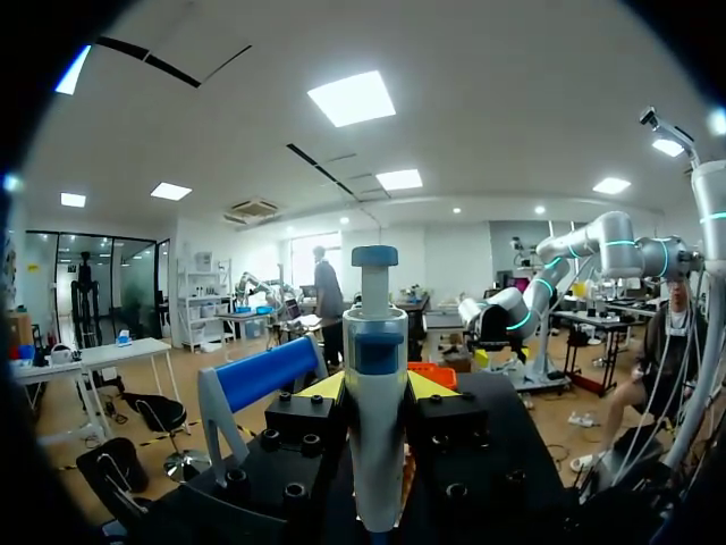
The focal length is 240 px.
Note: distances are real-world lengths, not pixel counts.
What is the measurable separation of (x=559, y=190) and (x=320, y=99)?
4012 millimetres

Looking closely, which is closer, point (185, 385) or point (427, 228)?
point (185, 385)

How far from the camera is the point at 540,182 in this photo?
291.0 centimetres

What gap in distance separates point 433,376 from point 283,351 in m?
0.582

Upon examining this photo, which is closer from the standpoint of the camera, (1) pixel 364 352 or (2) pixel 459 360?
(1) pixel 364 352

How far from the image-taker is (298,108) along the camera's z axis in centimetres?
159.1

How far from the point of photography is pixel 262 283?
2.836m

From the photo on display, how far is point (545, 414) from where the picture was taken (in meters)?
1.422

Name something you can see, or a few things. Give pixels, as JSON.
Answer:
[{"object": "pipette", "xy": [374, 329]}]

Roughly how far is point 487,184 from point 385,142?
1992 mm

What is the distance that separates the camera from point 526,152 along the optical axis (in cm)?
217.6

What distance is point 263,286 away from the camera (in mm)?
2829

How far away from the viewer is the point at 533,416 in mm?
1458

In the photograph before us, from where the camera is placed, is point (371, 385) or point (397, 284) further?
point (397, 284)

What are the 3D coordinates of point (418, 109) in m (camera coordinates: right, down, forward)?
(0.388, -1.560, 1.713)

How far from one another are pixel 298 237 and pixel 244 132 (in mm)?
4465

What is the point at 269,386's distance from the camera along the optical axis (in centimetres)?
35.0

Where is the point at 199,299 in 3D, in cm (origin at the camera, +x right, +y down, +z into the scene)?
(-325.1, 27.6, 360.0)
